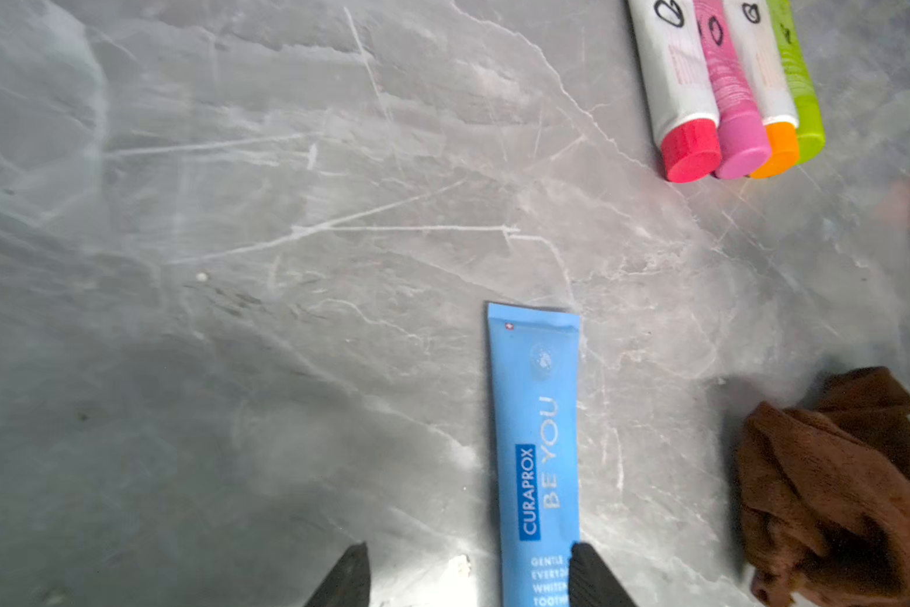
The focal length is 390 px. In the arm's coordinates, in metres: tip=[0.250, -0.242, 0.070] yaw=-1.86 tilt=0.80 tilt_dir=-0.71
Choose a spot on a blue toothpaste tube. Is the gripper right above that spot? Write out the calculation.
Blue toothpaste tube: at (536, 340)
Going straight down, the gripper lands at: (418, 518)
Offset right in the picture: about 0.047 m
Offset up in the picture: about 0.067 m
Picture right, in the arm's axes = (cos(yaw), sin(yaw)) = (cos(-1.86), sin(-1.86)) = (-0.285, -0.958)
Picture up, in the arm's axes = (-sin(yaw), cos(yaw)) = (0.958, -0.285)
Move = offset right * picture right + offset up * picture up = 0.047 * (-0.285, -0.958) + 0.067 * (0.958, -0.285) = (0.051, -0.064) m
Target = tip + move = (0.250, -0.242) + (0.051, -0.064) = (0.301, -0.306) m
Length of the move = sqrt(0.051^2 + (-0.064)^2) = 0.082 m
Lined up (within 0.02 m)? 0.082 >= 0.02, so no
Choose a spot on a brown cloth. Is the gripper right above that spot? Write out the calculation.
Brown cloth: at (843, 527)
Going straight down, the gripper lands at: (418, 518)
Offset right in the picture: about 0.182 m
Offset up in the picture: about -0.008 m
Picture right, in the arm's axes = (cos(yaw), sin(yaw)) = (cos(-1.86), sin(-1.86)) = (-0.285, -0.958)
Picture up, in the arm's axes = (-sin(yaw), cos(yaw)) = (0.958, -0.285)
Move = offset right * picture right + offset up * picture up = 0.182 * (-0.285, -0.958) + (-0.008) * (0.958, -0.285) = (-0.060, -0.172) m
Target = tip + move = (0.250, -0.242) + (-0.060, -0.172) = (0.190, -0.414) m
Length of the move = sqrt((-0.060)^2 + (-0.172)^2) = 0.182 m
Lined up (within 0.02 m)? 0.182 >= 0.02, so no
